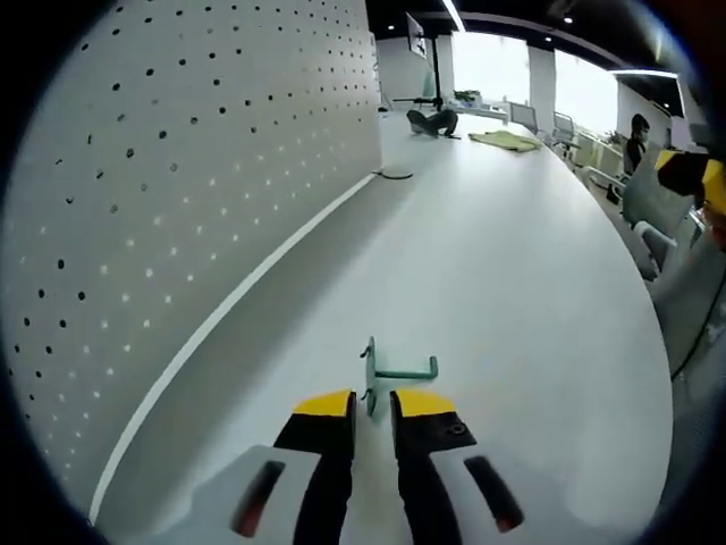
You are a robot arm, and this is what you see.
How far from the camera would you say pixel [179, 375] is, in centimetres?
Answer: ~13.6 centimetres
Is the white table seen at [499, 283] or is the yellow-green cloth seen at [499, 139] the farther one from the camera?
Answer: the yellow-green cloth
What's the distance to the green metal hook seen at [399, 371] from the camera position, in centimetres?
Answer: ~12.9 centimetres
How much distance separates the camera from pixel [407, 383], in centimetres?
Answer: ~12.9 centimetres
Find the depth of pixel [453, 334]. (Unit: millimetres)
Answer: ~149 millimetres
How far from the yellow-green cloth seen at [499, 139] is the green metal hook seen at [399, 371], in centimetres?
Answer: ~79.5 centimetres
